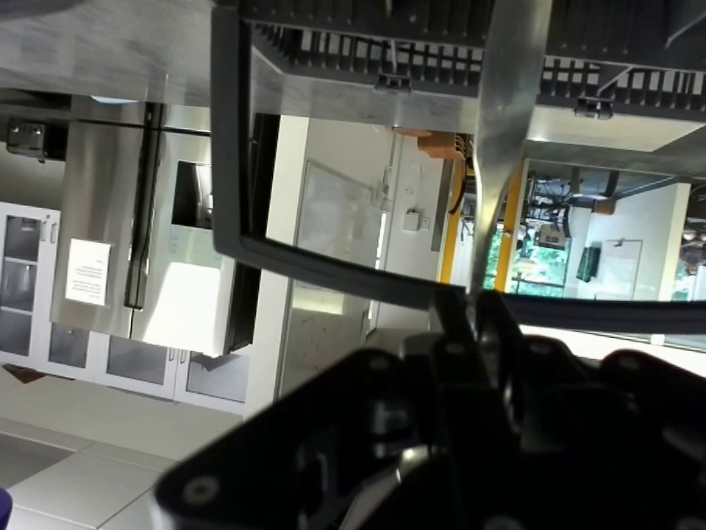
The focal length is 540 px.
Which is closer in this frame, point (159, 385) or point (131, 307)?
point (131, 307)

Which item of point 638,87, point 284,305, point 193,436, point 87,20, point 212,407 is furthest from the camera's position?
point 193,436

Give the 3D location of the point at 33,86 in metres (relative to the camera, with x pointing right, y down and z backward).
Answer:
(-0.693, -0.387, -1.191)

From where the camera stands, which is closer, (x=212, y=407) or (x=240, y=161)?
(x=240, y=161)

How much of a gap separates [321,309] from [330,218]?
21.54 inches

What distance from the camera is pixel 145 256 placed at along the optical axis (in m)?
2.674

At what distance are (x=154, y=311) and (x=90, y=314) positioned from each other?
0.355 metres

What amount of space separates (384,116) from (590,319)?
851 millimetres

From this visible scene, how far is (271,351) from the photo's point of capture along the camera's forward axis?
2597 millimetres

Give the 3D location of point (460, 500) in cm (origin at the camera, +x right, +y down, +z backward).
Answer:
(1.5, 3.2, -7.3)

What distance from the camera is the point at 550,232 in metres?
6.434

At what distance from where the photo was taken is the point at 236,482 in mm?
86

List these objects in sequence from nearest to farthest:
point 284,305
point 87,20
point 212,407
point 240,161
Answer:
point 240,161, point 87,20, point 284,305, point 212,407

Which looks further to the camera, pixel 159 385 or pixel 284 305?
pixel 159 385

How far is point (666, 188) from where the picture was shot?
239.95 inches

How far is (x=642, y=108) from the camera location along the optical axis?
263 mm

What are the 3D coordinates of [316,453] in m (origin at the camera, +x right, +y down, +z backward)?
(-0.007, 0.034, -0.098)

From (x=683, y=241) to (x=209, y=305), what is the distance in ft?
18.503

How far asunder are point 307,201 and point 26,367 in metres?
2.157

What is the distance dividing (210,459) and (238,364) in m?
3.104

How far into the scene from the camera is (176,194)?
8.603 ft

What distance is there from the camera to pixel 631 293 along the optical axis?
245.44 inches

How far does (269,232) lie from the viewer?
102.37 inches
